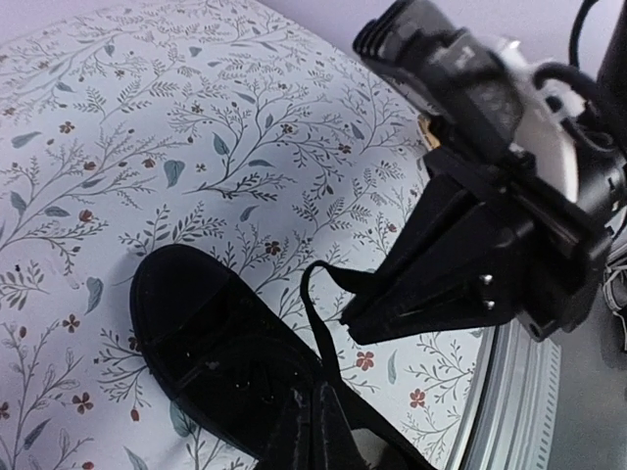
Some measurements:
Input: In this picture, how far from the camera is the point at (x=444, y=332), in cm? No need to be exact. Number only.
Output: 31
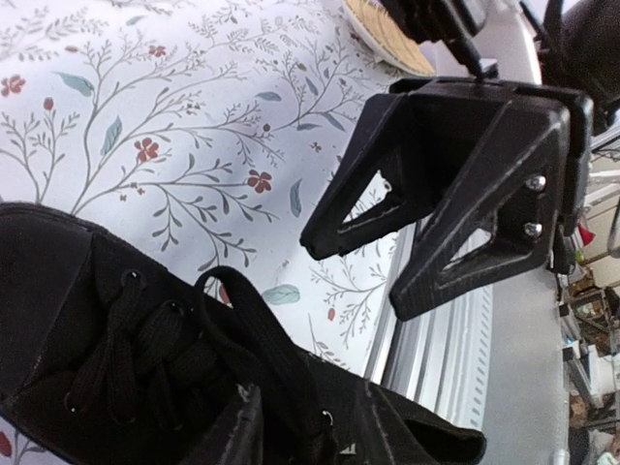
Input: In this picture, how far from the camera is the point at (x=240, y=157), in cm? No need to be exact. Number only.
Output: 21
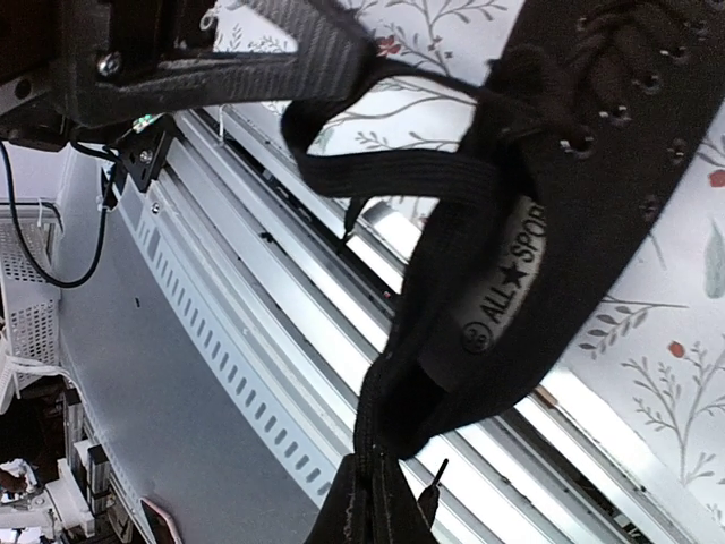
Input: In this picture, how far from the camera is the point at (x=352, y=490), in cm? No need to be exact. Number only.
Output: 7
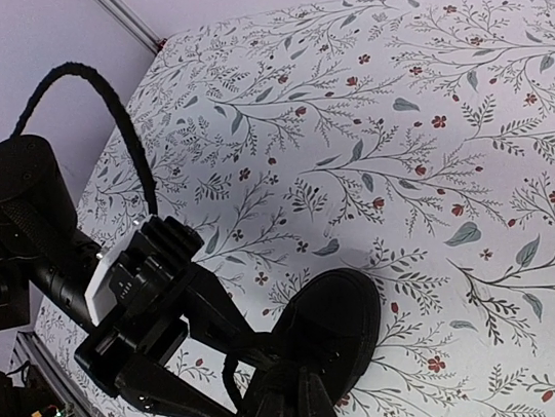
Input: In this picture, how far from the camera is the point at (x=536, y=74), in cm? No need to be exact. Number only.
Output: 29
